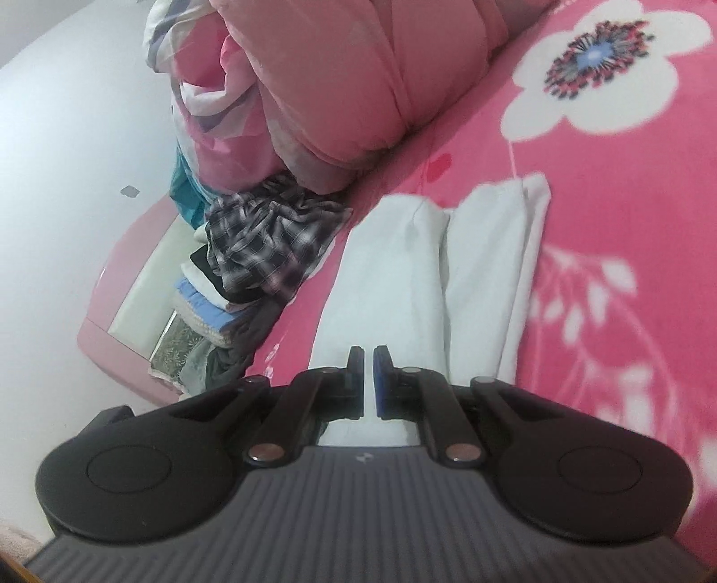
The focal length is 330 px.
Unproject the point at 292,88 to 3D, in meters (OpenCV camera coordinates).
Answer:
(-0.094, -0.259, 0.387)

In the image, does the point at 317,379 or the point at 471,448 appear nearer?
the point at 471,448

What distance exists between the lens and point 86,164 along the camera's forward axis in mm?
1117

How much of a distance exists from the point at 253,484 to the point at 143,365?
130.4 centimetres

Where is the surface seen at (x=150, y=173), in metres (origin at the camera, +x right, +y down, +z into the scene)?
(-0.980, -0.506, 1.265)

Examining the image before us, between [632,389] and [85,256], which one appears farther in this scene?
[85,256]

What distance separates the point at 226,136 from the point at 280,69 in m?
0.210

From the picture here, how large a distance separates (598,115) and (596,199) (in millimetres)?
87

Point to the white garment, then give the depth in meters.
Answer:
(395, 278), 0.246 meters

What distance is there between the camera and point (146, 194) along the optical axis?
123.8 cm

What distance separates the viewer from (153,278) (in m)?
1.100

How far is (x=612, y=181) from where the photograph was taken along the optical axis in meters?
0.149

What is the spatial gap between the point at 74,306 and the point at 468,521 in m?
1.532

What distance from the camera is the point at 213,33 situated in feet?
1.166

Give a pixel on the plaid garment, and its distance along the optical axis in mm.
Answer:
[269, 238], 636 mm

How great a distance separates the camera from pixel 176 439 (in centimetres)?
5.6

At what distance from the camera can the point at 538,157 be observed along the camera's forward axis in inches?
8.77

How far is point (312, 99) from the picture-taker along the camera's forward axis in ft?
1.325

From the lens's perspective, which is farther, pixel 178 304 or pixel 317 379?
pixel 178 304
